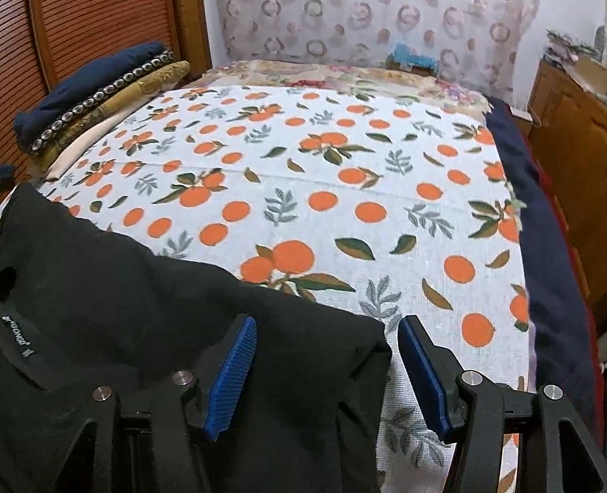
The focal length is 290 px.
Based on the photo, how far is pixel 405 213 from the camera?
19.3 centimetres

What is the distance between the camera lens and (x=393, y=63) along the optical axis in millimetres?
1569

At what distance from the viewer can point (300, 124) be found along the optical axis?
0.935 ft

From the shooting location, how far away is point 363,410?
0.11m

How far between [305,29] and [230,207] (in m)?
2.14

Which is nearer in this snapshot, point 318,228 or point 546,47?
point 318,228

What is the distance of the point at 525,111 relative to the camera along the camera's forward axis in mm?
1475

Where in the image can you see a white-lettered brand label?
(16,334)

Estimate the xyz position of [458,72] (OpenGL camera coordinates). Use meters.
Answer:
(1.000, 1.170, -1.532)

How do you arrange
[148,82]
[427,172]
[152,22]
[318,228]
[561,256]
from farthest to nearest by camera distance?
[152,22] > [561,256] > [148,82] > [427,172] > [318,228]

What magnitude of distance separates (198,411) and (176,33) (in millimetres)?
1626

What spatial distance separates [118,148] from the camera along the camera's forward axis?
304mm

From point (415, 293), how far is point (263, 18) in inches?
92.96

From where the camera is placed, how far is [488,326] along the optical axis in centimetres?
13.4

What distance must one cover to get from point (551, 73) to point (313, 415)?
6.836 ft

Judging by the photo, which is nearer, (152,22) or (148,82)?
(148,82)

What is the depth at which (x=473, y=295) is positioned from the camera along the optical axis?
0.485ft

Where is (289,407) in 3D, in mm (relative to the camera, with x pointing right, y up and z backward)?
(-7, -62, -103)
